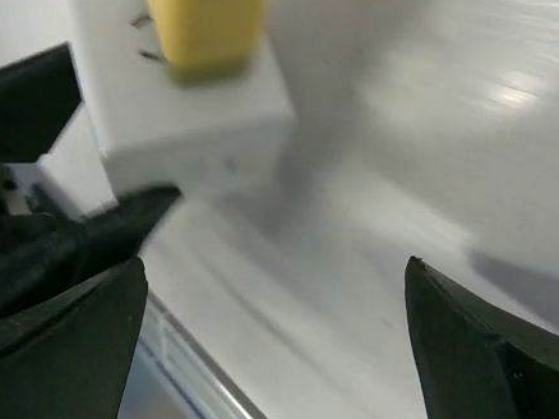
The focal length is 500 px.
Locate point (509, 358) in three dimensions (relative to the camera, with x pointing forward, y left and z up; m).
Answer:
(0.077, -0.036, -0.023)

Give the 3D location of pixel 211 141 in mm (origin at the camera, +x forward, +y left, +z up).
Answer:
(154, 21, 21)

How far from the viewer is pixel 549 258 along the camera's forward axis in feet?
0.434

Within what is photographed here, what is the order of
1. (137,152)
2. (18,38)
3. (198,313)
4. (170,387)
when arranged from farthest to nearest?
(18,38) → (170,387) → (198,313) → (137,152)

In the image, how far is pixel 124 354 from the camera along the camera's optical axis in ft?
0.431

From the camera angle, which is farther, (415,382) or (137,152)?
(415,382)

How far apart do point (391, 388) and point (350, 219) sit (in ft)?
0.243

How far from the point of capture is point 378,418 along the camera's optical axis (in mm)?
218

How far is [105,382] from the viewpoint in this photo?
119 millimetres

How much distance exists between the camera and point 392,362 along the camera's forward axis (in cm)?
19.8

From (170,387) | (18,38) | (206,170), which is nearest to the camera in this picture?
(206,170)

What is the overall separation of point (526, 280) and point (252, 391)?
0.220 metres

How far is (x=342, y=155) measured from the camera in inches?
7.17

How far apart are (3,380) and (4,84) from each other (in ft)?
0.458

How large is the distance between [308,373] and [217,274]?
0.082m

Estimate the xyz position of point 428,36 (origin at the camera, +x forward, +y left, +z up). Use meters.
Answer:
(0.139, -0.042, 0.049)

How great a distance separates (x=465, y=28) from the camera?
0.130 meters

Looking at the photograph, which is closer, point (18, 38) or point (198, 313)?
point (198, 313)

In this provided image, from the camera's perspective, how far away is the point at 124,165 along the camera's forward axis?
0.150m

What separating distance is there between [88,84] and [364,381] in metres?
0.162

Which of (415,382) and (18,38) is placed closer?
(415,382)

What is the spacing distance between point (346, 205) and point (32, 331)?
123 mm

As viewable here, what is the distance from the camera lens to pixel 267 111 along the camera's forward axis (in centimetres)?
15.3
